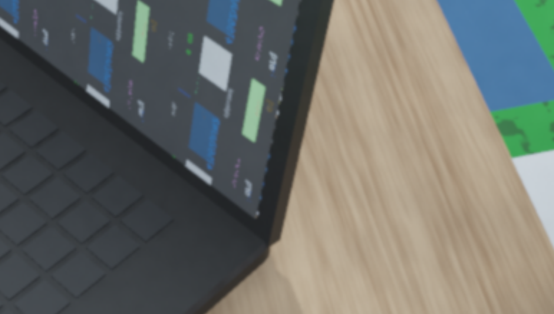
- camera depth of the spot at pixel (280,88): 42.1 centimeters.
- the spot at pixel (531,267) z-depth: 47.5 centimeters.
- the spot at pixel (127,265) camera distance: 46.0 centimeters.
- estimated depth of the spot at pixel (508,111): 53.4 centimeters.
